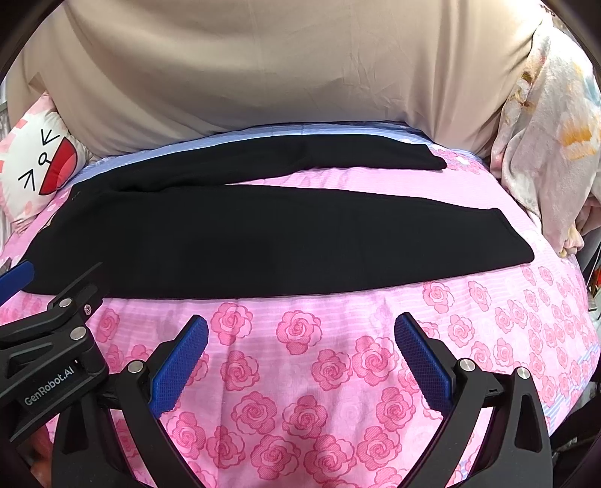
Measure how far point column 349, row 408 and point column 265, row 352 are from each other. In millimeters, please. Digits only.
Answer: 78
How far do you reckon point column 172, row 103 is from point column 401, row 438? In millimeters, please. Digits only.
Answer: 645
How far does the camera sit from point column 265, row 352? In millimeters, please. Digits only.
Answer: 169
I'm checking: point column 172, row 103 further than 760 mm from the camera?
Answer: Nope
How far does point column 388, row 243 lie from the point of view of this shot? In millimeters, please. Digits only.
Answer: 245
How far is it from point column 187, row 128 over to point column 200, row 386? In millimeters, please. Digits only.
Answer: 555
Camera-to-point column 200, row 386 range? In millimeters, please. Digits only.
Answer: 144
